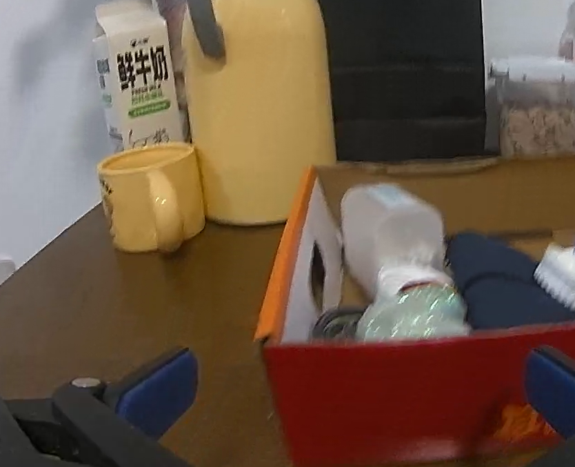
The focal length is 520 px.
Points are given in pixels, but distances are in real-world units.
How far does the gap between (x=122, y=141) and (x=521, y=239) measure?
16.54 inches

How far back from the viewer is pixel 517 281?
241mm

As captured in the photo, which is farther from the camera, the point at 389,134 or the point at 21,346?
the point at 389,134

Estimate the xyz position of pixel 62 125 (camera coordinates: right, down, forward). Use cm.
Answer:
(-36.6, -16.8, 76.2)

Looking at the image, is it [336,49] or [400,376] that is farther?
[336,49]

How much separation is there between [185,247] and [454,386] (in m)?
0.317

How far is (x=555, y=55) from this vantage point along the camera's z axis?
59.2 centimetres

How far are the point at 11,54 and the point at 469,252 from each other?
2.581ft

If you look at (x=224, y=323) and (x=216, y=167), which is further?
(x=216, y=167)

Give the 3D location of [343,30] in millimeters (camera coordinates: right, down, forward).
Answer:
(57, -225, 540)

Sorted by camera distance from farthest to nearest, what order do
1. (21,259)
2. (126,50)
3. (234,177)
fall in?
(21,259), (126,50), (234,177)

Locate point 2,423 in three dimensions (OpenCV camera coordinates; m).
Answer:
(-0.052, 0.033, 0.077)

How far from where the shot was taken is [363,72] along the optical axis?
0.549 metres

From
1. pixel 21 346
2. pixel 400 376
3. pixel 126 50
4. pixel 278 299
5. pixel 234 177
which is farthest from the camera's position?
pixel 126 50

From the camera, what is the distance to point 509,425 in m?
0.181

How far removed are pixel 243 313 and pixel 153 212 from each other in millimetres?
119

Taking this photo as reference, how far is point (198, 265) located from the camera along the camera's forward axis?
1.363 feet

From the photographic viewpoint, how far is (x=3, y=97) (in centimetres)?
76.3

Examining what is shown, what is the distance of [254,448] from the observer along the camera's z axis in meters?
0.225

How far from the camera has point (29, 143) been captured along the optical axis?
0.785m

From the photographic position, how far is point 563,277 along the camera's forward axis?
233 mm

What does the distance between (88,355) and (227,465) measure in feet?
0.462

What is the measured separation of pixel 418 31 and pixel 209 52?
24.3cm
